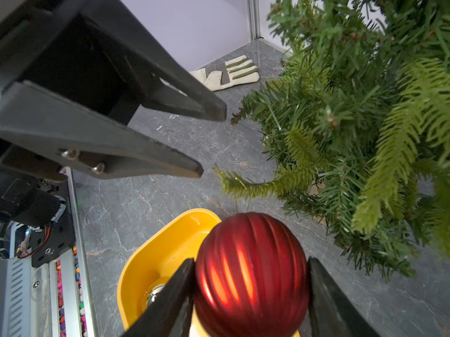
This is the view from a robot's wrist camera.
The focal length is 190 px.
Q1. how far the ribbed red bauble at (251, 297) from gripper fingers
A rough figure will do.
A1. approx. 3 cm

